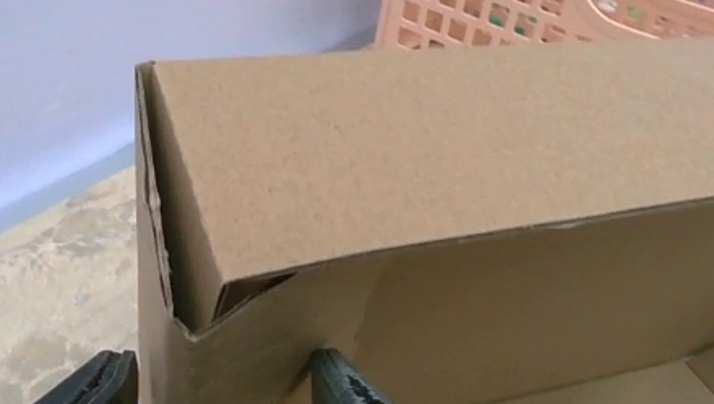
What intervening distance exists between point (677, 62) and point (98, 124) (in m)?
0.354

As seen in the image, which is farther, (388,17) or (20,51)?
(388,17)

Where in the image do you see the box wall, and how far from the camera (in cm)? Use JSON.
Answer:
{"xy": [533, 145], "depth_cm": 13.8}

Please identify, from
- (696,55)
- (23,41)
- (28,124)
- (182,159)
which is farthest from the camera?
(28,124)

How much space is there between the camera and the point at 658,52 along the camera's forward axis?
17.4cm

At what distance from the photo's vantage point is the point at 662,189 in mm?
141

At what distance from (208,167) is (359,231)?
27mm

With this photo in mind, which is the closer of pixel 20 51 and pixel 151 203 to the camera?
pixel 151 203

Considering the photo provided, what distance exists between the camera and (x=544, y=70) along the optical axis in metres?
0.157

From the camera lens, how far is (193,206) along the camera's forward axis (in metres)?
0.110

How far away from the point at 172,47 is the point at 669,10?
33.5 centimetres

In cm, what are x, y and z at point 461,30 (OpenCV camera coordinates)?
(7.3, -12.3, 52.8)

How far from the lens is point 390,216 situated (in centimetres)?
11.6

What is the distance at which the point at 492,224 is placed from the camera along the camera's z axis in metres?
0.121

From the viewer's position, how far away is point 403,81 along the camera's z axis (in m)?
0.141

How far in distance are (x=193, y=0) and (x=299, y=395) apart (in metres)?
0.369

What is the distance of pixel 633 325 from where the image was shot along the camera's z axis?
286mm

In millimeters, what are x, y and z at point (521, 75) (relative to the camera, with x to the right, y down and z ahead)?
(33, -26, 153)
